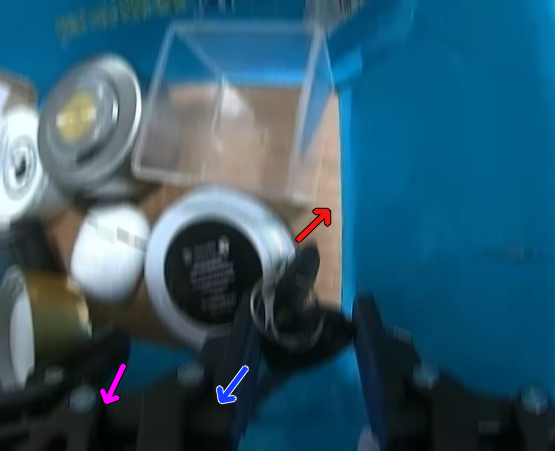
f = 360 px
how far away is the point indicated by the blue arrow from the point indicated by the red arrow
Around 0.113 m
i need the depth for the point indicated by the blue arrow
Around 0.076 m
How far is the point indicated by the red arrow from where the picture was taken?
Around 0.172 m
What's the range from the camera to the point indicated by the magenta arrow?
Around 0.074 m
